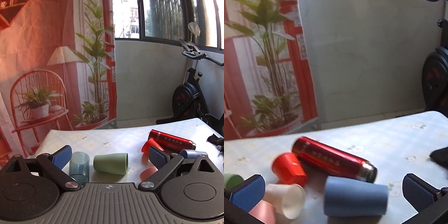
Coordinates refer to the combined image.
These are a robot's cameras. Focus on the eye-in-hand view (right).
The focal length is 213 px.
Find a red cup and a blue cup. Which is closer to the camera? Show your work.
Red cup: pixel (288, 169), depth ≈ 41.6 cm
Blue cup: pixel (355, 200), depth ≈ 31.9 cm
Depths: 31.9 < 41.6
Answer: blue cup
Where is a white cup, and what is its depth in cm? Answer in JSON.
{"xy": [287, 197], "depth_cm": 35.2}
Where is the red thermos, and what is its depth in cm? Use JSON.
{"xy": [333, 159], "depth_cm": 41.6}
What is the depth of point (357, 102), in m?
1.579
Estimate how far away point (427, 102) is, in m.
1.350
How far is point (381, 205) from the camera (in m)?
0.319
